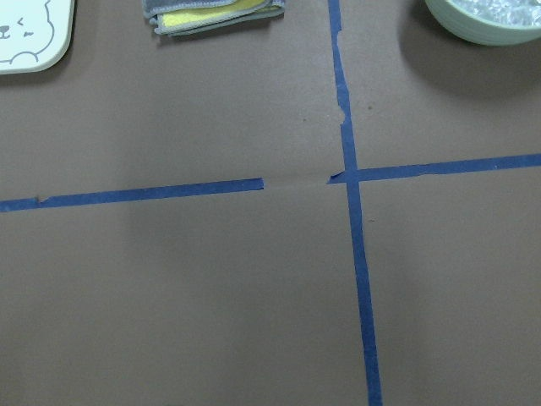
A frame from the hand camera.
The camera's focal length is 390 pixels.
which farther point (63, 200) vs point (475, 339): Point (63, 200)
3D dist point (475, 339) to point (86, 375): 29.5 centimeters
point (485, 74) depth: 32.3 centimeters
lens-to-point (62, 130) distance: 34.6 centimeters
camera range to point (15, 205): 33.6 centimeters
